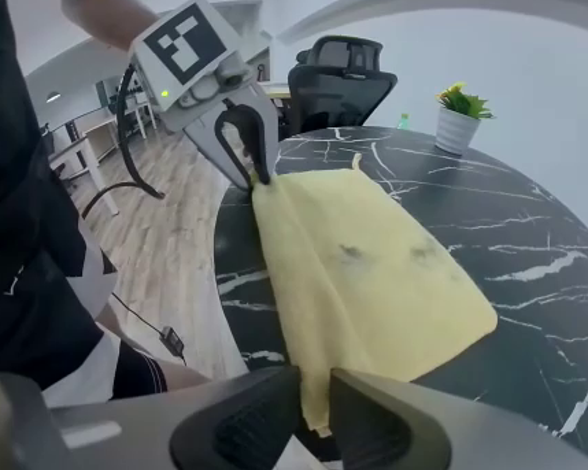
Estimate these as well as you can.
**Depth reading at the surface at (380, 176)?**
292 mm

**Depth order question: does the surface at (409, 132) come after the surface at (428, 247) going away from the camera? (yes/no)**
yes

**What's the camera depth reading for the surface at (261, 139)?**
232 mm

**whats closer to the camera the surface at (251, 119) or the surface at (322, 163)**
the surface at (251, 119)

